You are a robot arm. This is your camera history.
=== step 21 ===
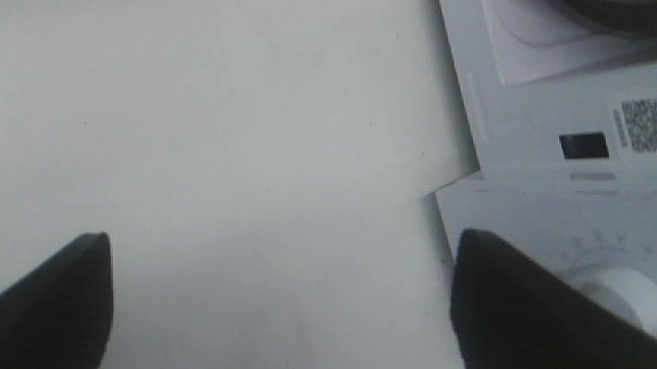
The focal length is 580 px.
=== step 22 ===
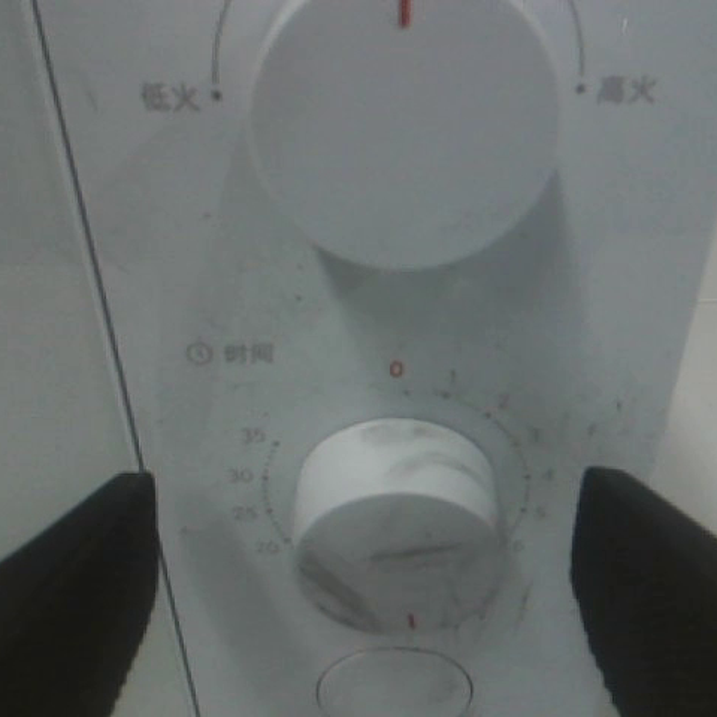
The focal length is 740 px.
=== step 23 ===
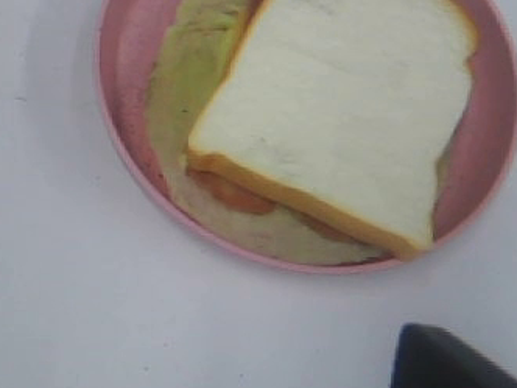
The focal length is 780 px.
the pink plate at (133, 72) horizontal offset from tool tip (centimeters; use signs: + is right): -0.9
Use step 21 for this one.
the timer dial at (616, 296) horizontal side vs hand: right
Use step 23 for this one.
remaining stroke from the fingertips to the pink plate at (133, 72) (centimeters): 28.4
